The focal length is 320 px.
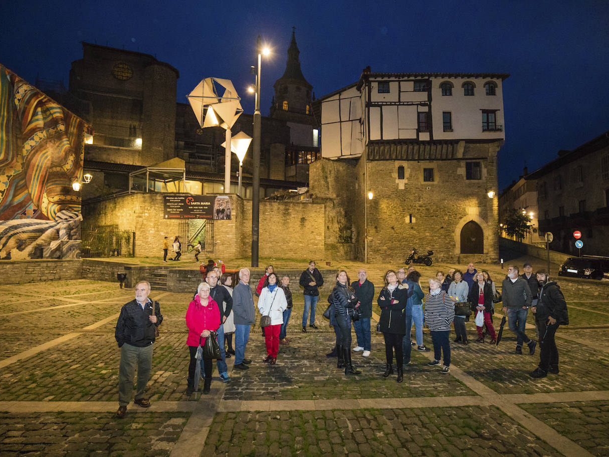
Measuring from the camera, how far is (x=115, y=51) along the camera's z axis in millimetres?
35569

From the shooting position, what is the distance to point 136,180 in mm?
29383

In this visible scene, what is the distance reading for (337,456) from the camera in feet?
10.8

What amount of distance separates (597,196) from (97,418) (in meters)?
34.1

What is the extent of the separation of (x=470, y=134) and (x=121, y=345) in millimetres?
25844

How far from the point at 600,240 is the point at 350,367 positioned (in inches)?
1197

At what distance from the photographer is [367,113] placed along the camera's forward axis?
23826mm

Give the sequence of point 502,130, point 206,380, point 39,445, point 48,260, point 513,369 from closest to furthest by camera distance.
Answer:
1. point 39,445
2. point 206,380
3. point 513,369
4. point 48,260
5. point 502,130

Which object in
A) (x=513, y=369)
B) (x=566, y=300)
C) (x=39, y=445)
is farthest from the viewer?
(x=566, y=300)

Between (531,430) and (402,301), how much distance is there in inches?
82.4

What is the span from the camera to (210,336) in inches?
176

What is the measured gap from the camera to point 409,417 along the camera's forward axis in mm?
4078

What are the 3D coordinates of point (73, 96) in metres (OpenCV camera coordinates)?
(-24.50, -13.99, 33.21)

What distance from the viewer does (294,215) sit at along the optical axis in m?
24.4

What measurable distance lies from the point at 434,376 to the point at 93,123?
133ft

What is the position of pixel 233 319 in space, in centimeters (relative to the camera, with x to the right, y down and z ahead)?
(-125, 159, 553)

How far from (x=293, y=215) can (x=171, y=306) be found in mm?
14712

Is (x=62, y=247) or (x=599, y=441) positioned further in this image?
(x=62, y=247)

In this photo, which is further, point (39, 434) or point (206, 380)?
point (206, 380)

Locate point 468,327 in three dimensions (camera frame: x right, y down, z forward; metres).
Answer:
(4.46, 2.69, 8.82)

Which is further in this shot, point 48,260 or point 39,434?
point 48,260

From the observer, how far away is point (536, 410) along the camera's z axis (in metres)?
4.30

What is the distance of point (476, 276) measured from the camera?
7374 millimetres
